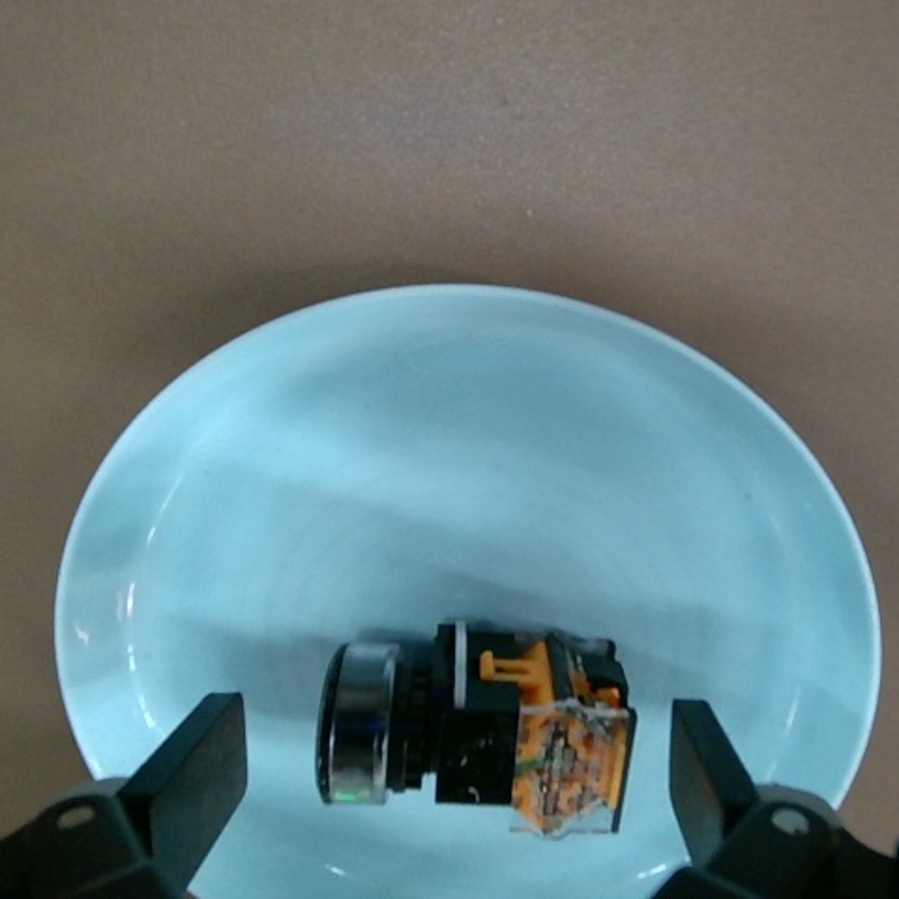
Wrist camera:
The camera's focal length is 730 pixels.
Question: Are the gripper fingertips closer than 0.97 in to the switch @ (480, 740)?
Answer: Yes.

